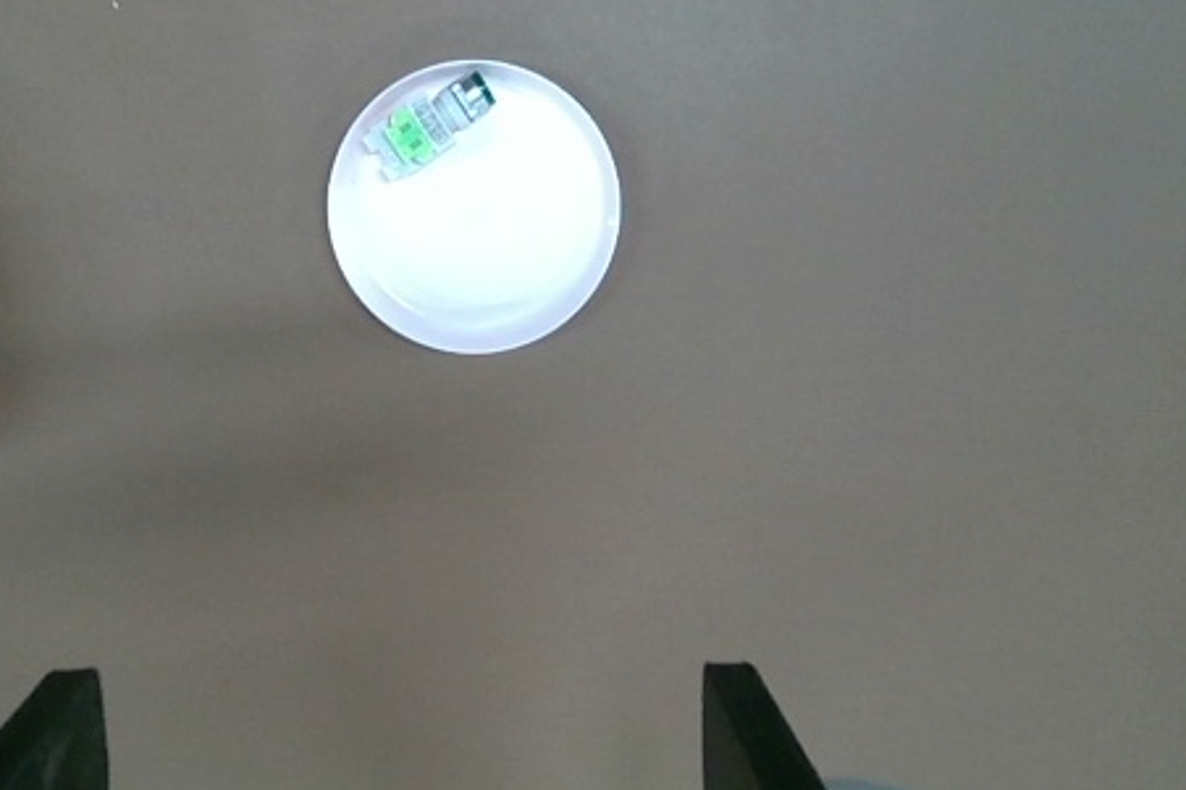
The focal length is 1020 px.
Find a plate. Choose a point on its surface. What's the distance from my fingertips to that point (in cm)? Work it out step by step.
Where the fingertips would meet: pixel (403, 686), depth ≈ 16.4 cm
Plate: pixel (473, 253), depth ≈ 66.2 cm
Ahead = object depth − fingertip depth = 66.2 − 16.4 = 49.8 cm
Right of the fingertips ≈ 1.3 cm
Down from the fingertips ≈ -10.1 cm
Straight-line distance = √(ahead² + right² + down²) = √(49.8² + 1.3² + (-10.1)²) = 50.8 cm
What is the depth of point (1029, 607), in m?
0.69
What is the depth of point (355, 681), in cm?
71.6
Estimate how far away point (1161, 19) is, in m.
0.63
